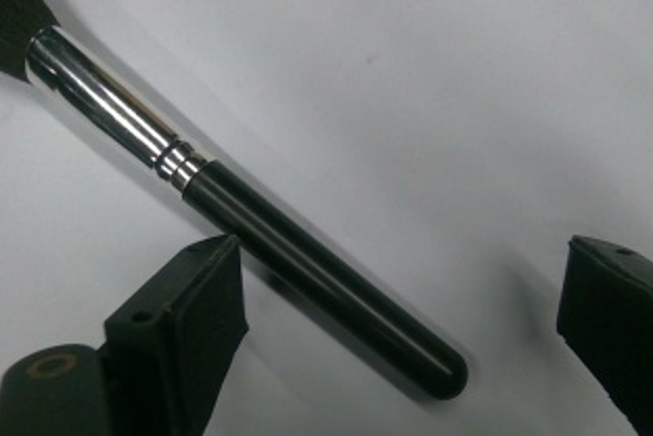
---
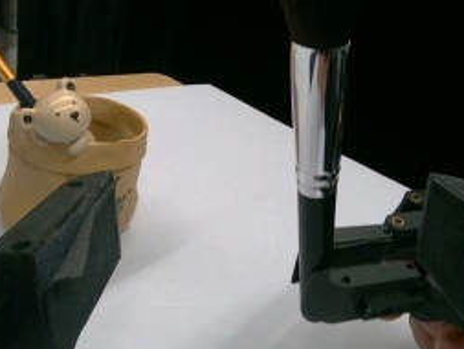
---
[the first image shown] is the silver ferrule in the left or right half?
left
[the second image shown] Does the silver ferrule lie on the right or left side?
right
